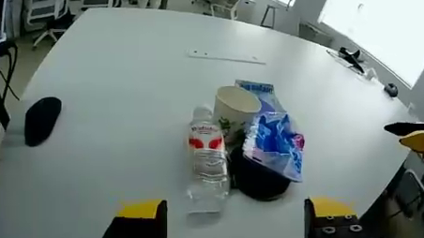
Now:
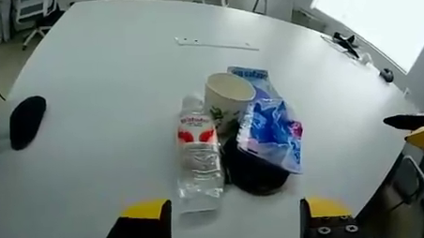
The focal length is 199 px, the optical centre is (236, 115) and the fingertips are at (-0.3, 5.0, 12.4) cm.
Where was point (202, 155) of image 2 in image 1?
[211, 160]
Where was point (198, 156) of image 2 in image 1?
[207, 161]
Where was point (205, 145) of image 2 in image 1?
[214, 152]
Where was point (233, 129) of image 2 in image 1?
[239, 139]
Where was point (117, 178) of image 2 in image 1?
[128, 179]
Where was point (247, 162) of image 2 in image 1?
[251, 169]
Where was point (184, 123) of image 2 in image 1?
[194, 131]
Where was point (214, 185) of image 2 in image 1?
[221, 188]
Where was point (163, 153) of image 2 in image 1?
[173, 157]
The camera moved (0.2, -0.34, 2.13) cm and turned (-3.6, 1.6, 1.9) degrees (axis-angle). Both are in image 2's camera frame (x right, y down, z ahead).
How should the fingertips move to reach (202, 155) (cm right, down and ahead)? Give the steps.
In image 1: (211, 160)
Lens distortion: small
Without the rotation = (211, 160) rotated by (3.6, -1.6, -1.9) degrees = (207, 148)
Parallax in y = 148 - 155 = -7 px, too small to triangulate
Depth ≈ 22.0 cm
Right of the camera ≈ -3.9 cm
Down from the camera ≈ 4.6 cm
Offset = (right, down, depth) - fingertips = (-3.9, 4.6, 22.0) - (-0.3, 5.0, 12.4) = (-3.6, -0.4, 9.6) cm
Is that point where the fingertips would close? no
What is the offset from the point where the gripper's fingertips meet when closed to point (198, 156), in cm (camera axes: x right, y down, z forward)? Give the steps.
In image 1: (207, 161)
Lens distortion: small
Without the rotation = (207, 161) rotated by (3.6, -1.6, -1.9) degrees = (203, 149)
Parallax in y = 149 - 156 = -7 px, too small to triangulate
Depth ≈ 21.9 cm
Right of the camera ≈ -4.3 cm
Down from the camera ≈ 4.7 cm
Offset = (right, down, depth) - fingertips = (-4.3, 4.7, 21.9) - (-0.3, 5.0, 12.4) = (-4.0, -0.3, 9.5) cm
Is that point where the fingertips would close? no
